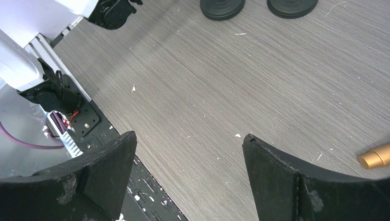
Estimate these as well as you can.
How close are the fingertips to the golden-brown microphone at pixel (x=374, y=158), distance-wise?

0.353 m.

